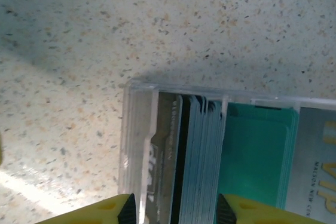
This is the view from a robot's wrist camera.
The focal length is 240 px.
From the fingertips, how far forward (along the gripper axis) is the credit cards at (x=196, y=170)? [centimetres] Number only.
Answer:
1.7
